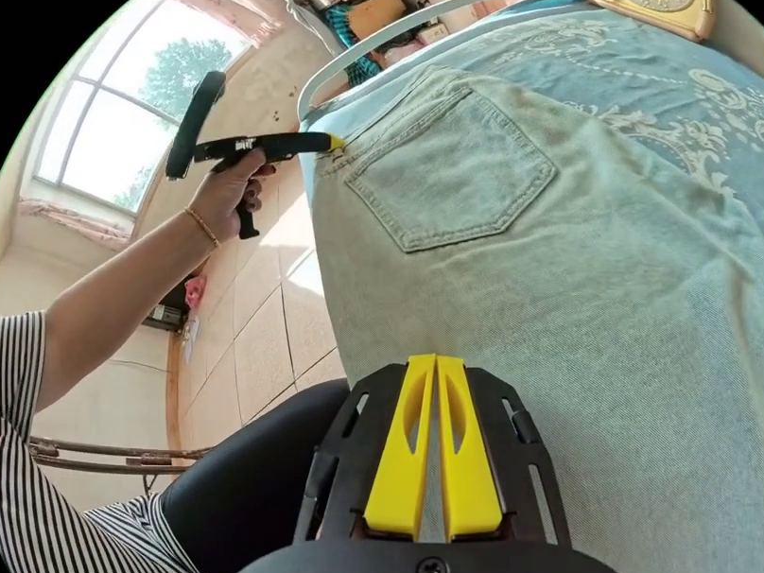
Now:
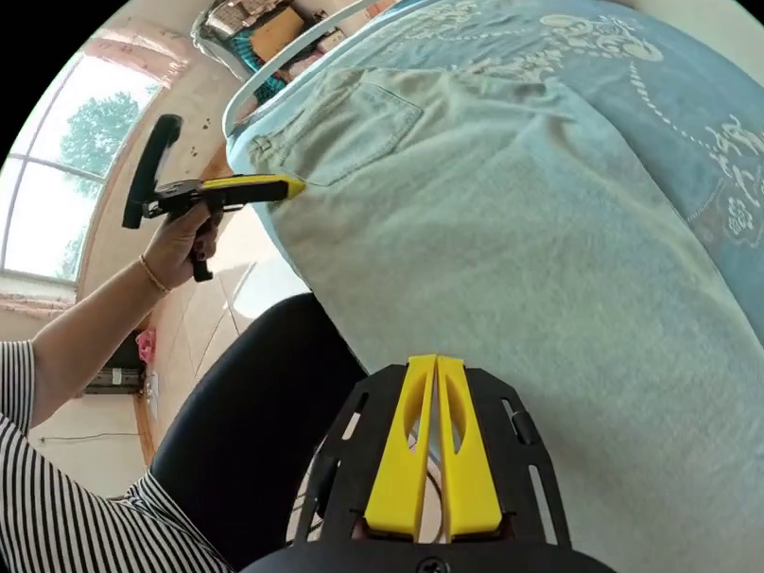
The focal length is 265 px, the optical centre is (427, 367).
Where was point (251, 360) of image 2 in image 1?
[279, 451]
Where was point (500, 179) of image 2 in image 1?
[651, 348]
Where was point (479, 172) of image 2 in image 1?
[627, 324]
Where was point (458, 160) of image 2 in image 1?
[602, 286]
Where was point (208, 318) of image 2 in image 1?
[259, 288]
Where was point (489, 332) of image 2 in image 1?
hidden
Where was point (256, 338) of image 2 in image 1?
[288, 425]
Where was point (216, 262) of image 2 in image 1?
[278, 234]
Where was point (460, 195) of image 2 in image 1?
[594, 355]
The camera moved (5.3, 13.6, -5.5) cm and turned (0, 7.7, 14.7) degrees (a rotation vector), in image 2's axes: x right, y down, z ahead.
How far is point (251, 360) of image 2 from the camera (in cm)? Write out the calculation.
Match in image 1: (279, 451)
Lens distortion: too large to triangulate
Depth ~ 27.7 cm
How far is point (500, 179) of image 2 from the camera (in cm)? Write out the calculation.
Match in image 1: (651, 348)
Lens distortion: too large to triangulate
Depth ~ 21.7 cm
